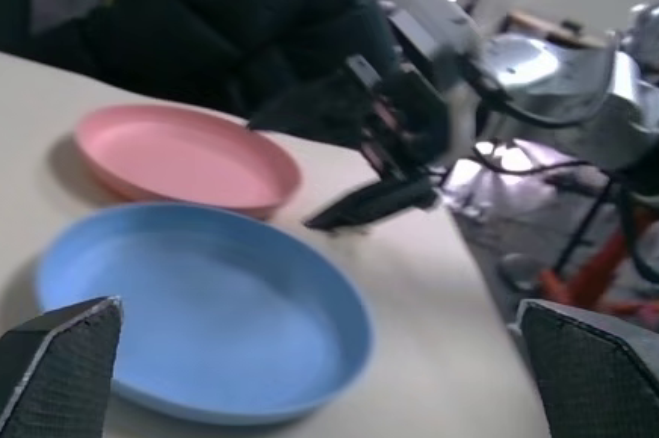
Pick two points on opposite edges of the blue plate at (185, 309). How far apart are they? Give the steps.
Physical span ≈ 18.0 cm
Edges: (41, 261), (362, 368)
Span in pixels = √((362 − 41)² + (368 − 261)²) = 338 px
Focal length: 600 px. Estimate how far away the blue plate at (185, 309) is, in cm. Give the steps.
Depth = focal length × physical span / span in pixels = 600 × 18.0 / 338 = 32.0 cm
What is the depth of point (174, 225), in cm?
40.2
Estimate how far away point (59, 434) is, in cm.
7.5
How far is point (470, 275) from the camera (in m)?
0.505
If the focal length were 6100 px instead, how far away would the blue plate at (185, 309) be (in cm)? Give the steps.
Depth = focal length × physical span / span in pixels = 6100 × 18.0 / 338 = 324.9 cm
